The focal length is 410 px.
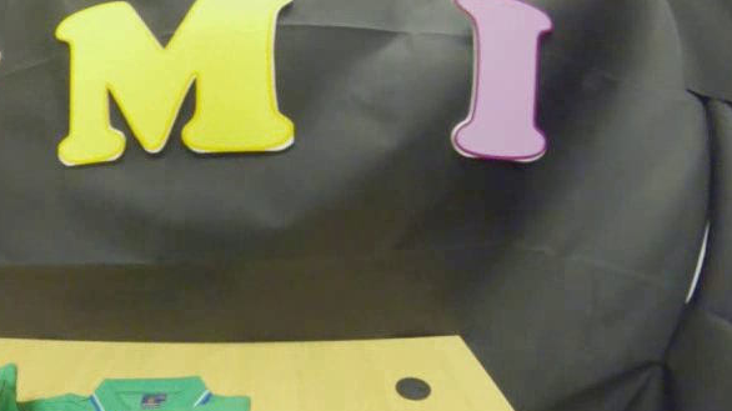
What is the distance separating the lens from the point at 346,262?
1.934 feet

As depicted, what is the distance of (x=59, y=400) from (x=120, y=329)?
0.189 m

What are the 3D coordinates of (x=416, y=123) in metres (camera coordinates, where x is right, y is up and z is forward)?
(0.071, 0.130, 0.538)

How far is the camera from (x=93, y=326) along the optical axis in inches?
21.02

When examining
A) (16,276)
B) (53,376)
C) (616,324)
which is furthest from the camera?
(616,324)

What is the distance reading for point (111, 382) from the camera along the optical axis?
1.447 ft

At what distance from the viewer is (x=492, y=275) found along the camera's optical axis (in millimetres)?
643

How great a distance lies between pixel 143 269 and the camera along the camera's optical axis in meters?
0.522

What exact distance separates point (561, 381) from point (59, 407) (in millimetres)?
833

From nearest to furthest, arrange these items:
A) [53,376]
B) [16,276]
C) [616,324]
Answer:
[53,376] < [16,276] < [616,324]

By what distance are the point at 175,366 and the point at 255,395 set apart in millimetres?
150

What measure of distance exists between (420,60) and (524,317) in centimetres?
49.4

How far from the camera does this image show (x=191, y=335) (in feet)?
1.917

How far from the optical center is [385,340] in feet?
2.177

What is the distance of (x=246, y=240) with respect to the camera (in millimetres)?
543

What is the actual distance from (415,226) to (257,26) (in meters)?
0.391

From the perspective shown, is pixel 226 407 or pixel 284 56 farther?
pixel 284 56

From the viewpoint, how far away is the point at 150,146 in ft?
1.621

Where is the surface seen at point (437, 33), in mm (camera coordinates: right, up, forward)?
(110, 282, 510)

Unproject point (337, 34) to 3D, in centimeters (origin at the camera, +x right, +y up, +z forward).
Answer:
(-2.4, 27.1, 50.3)

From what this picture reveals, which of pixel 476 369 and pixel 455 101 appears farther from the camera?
pixel 476 369

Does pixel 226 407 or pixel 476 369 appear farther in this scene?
pixel 476 369

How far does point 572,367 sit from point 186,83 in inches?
31.21
